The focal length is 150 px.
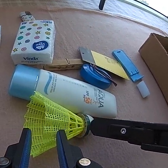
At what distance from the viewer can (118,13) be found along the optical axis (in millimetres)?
490

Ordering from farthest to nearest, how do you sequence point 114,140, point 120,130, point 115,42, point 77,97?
point 115,42 > point 114,140 > point 77,97 > point 120,130

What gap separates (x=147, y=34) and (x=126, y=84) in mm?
324

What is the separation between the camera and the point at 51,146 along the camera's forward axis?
0.127 metres

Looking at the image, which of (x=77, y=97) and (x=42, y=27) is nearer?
(x=77, y=97)

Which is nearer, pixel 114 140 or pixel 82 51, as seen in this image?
pixel 114 140

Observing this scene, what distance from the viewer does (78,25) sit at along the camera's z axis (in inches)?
12.31

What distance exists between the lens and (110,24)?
0.382 meters

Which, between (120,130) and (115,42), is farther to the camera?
(115,42)

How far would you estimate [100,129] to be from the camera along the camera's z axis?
0.469 ft

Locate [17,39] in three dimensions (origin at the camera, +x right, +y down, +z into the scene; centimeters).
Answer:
(-8.9, -6.4, 18.6)

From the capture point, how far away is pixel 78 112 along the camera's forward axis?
171mm

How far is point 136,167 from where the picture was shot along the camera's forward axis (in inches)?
7.25

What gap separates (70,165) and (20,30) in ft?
0.640

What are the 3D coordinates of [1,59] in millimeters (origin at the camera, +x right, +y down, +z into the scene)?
(-115, -37, 187)

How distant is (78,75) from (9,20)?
172 mm

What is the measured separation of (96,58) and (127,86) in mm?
76

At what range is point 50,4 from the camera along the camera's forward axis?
1.107ft

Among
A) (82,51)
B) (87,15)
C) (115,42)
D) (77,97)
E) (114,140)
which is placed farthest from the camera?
(87,15)

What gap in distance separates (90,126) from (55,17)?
0.246 metres

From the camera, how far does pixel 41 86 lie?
157 mm

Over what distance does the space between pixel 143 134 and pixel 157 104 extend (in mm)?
205

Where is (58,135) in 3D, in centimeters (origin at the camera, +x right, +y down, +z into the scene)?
(-1.8, 3.8, 10.4)
